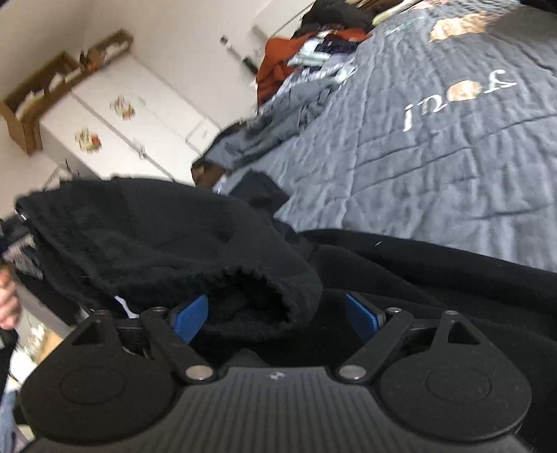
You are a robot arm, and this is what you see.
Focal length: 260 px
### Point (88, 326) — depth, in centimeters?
6.8 cm

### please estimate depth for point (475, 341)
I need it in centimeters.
6.0 cm

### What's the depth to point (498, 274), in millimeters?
118 mm

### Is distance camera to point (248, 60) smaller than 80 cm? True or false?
false

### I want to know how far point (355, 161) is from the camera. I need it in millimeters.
362 mm

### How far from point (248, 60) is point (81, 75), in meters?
1.439 m

